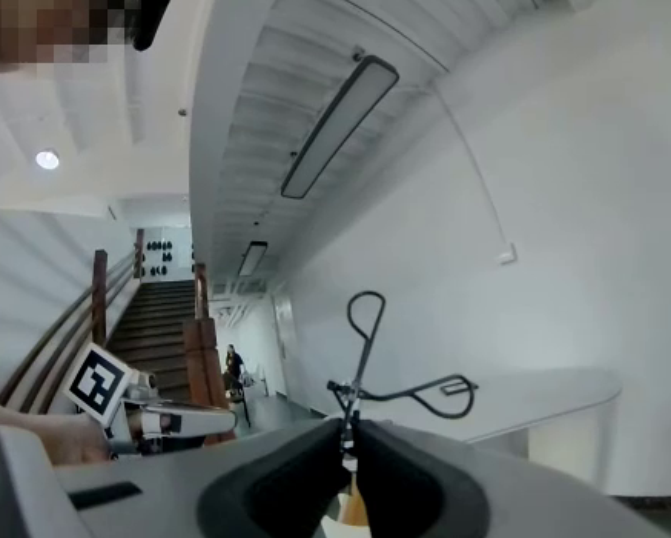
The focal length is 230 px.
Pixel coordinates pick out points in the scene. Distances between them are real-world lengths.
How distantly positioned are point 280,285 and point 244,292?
1277mm

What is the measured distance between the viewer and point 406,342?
61.74 inches

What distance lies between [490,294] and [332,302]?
1.683 m

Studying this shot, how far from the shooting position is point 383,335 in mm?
1786

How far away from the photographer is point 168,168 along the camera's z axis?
15.327ft

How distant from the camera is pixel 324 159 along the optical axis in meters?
1.543

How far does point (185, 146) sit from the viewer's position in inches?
179.38

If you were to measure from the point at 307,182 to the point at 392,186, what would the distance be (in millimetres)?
640

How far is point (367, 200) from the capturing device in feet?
6.523

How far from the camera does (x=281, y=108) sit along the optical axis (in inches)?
58.60

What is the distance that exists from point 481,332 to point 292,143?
1927mm

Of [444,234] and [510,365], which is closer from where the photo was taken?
[510,365]

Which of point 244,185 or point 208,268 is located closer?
point 244,185

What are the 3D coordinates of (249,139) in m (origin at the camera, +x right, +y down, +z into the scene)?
(-0.665, -1.012, 1.681)

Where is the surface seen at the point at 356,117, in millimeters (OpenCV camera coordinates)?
(109, -873, 1240)

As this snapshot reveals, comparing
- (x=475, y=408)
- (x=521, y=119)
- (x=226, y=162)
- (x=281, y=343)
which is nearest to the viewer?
(x=475, y=408)

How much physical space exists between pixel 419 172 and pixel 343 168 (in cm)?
92.4

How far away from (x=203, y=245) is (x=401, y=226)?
2291 millimetres

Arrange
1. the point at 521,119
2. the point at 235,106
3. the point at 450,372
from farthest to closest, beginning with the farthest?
the point at 235,106 > the point at 450,372 > the point at 521,119

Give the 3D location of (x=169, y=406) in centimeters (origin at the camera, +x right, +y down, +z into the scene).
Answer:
(-20.4, 15.6, 21.7)

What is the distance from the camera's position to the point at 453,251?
127.1cm

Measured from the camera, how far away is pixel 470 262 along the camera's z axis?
1171 mm

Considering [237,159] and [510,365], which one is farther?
[237,159]
